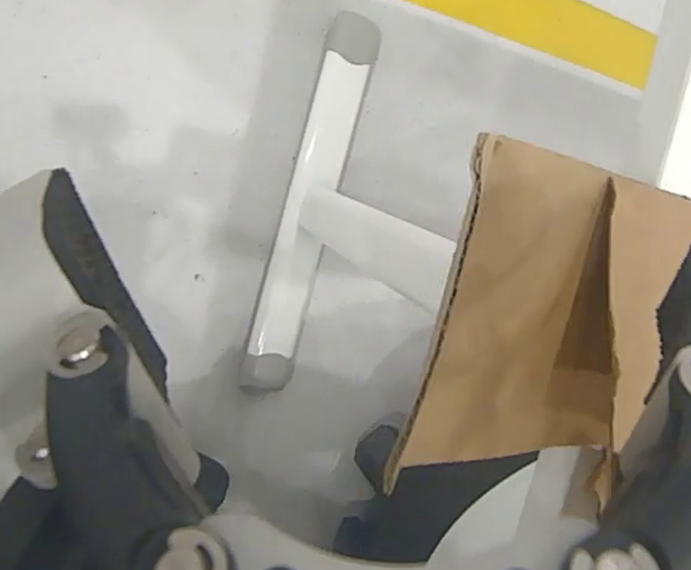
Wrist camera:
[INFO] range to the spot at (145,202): 68.3 cm.
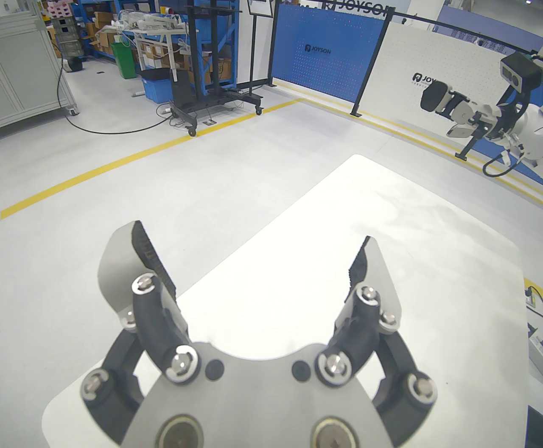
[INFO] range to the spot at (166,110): 223.1 cm.
